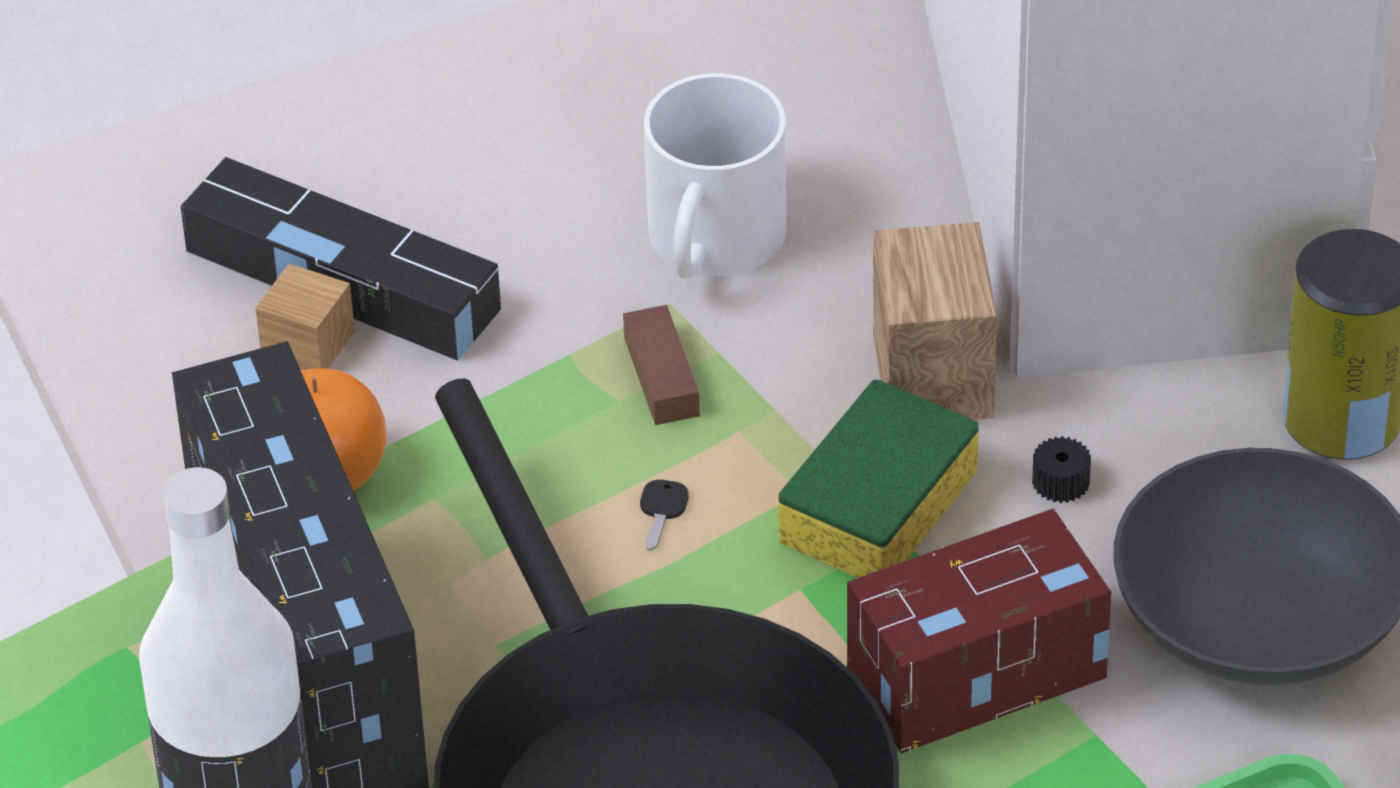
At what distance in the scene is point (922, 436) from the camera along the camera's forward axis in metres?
2.768

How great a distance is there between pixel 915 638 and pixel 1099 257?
28.5cm

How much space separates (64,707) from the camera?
8.851ft

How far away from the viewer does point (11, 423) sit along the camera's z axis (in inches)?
158.41

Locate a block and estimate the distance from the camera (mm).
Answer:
(307, 316), 2845 mm

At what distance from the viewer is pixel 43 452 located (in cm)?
400.1

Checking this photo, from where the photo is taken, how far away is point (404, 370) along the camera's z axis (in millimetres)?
2869

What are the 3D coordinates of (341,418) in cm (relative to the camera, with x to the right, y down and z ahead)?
(-19.6, 1.3, 275.6)

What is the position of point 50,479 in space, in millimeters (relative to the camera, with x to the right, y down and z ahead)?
(-512, 67, 3980)

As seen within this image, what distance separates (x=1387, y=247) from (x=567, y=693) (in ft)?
1.669

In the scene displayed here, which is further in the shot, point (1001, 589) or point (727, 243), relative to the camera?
point (727, 243)

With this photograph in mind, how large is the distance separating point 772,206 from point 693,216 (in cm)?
6.5

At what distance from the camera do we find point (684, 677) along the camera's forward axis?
2.688m

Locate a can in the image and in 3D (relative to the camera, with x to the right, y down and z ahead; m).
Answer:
(1345, 345), at (0.349, -0.026, 2.736)

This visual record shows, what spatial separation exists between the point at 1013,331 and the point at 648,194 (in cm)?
23.3

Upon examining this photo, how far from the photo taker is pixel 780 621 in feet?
8.954

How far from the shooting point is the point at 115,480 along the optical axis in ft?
9.233

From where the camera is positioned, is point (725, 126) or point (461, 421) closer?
point (461, 421)

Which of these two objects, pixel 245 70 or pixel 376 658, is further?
pixel 245 70
